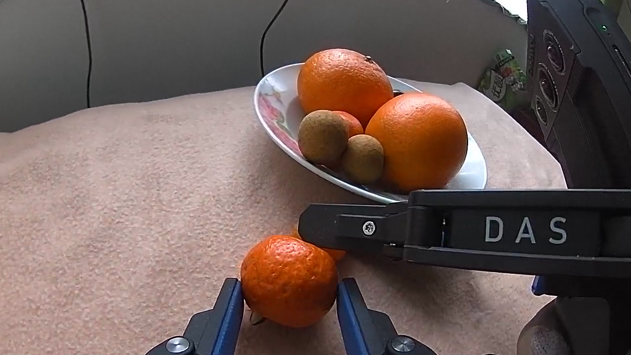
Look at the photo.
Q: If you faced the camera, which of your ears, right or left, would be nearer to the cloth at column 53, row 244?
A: Right
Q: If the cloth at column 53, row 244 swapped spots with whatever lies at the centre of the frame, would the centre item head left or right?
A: Left
